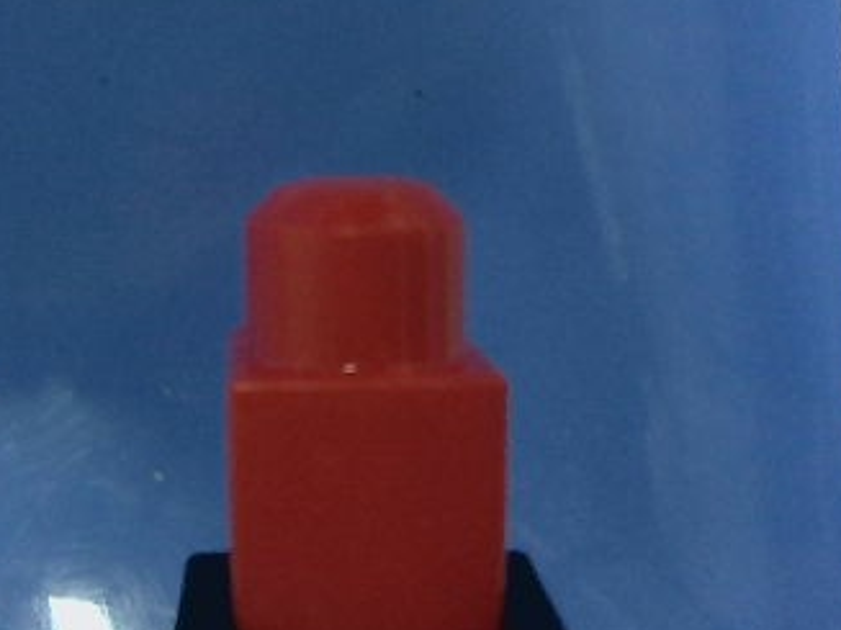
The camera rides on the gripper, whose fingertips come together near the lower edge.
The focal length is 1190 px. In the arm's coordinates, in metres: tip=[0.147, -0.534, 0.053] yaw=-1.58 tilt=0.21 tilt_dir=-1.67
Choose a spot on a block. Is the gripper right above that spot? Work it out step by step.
Block: at (358, 451)
Where the gripper would land: (356, 625)
Offset right in the picture: about -0.003 m
Offset up in the picture: about 0.030 m
Picture right, in the arm's axes = (cos(yaw), sin(yaw)) = (cos(-1.58), sin(-1.58)) = (-0.009, -1.000)
Picture up, in the arm's axes = (-sin(yaw), cos(yaw)) = (1.000, -0.009)
Move = offset right * picture right + offset up * picture up = -0.003 * (-0.009, -1.000) + 0.030 * (1.000, -0.009) = (0.030, 0.003) m
Target = tip + move = (0.147, -0.534) + (0.030, 0.003) = (0.177, -0.531) m
Length of the move = sqrt(0.030^2 + 0.003^2) = 0.030 m
Lined up (within 0.02 m)? 0.030 >= 0.02, so no
